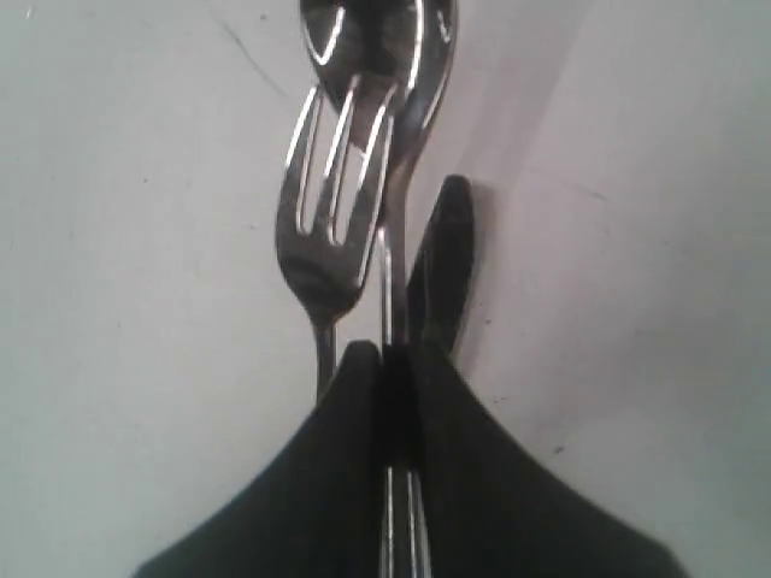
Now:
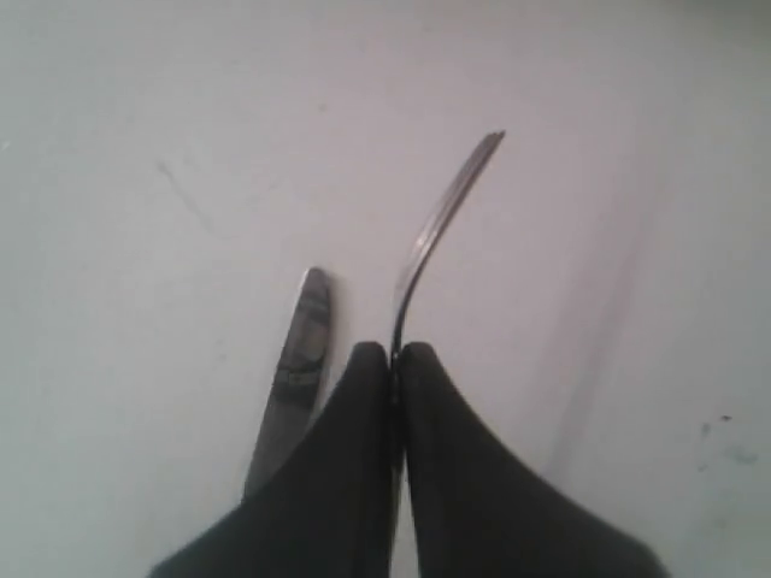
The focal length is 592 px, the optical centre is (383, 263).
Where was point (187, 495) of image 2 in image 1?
hidden
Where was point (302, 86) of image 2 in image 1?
out of view
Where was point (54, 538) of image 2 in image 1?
[172, 478]
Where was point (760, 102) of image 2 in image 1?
out of view
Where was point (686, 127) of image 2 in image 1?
out of view
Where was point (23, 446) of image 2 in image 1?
[124, 376]
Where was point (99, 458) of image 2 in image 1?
[211, 390]
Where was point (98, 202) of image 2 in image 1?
[168, 72]
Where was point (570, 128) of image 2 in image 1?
out of view
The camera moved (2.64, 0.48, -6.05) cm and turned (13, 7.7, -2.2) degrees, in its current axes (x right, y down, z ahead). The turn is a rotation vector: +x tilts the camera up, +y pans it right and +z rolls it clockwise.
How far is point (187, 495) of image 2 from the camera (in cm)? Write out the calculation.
Same point in image 1: hidden, so can't triangulate
Estimated depth: about 22.4 cm
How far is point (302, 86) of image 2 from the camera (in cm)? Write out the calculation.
Same point in image 1: out of view, so can't triangulate
Estimated depth: about 24.8 cm
